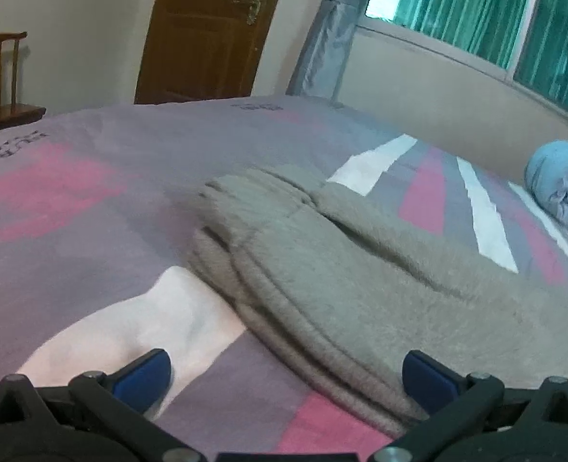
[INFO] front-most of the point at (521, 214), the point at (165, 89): the point at (521, 214)
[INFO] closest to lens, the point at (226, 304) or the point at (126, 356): the point at (126, 356)
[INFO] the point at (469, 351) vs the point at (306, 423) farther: the point at (469, 351)
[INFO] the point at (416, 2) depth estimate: 1492 mm
